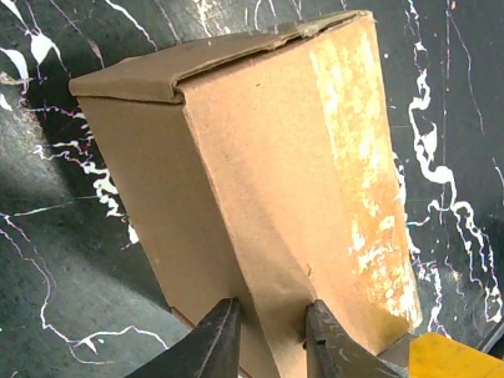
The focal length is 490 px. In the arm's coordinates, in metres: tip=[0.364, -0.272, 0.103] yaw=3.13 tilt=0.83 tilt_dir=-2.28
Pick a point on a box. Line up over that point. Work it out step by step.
Box: pixel (245, 142)
Where the gripper would land: (270, 310)
Error right in the image ≈ -0.017 m
Error up in the image ≈ 0.051 m
Image right, in the arm's axes = (cos(yaw), sin(yaw)) = (cos(3.13), sin(3.13)) = (-1.000, 0.012)
Image up, in the arm's axes = (-sin(yaw), cos(yaw)) = (-0.012, -1.000)
Move = error right × image right + error up × image up = -0.017 × (-1.000, 0.012) + 0.051 × (-0.012, -1.000) = (0.016, -0.051) m
Goal = tip + move = (0.364, -0.272) + (0.016, -0.051) = (0.380, -0.323) m
Length of the move = √(0.016² + (-0.051)²) = 0.053 m
Lined up before the move (within 0.02 m)? 0.053 ≥ 0.02, so no
